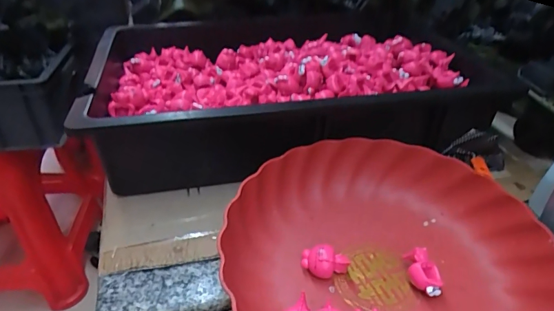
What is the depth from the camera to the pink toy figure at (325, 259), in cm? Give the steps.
Edges: (300, 262), (350, 262)
Real size across the line of sight ≈ 4.0 cm
Size in the image = 350 - 300 = 50 px
Focal length ≈ 410 px
Depth = focal length * real size / size in the image = 410 * 4.0 / 50 = 32.8 cm
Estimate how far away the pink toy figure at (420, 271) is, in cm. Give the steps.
Edges: (414, 247), (433, 297)
Real size across the line of sight ≈ 4.2 cm
Size in the image = sqrt((433 - 414)^2 + (297 - 247)^2) = 53 px
Depth = focal length * real size / size in the image = 410 * 4.2 / 53 = 32.5 cm
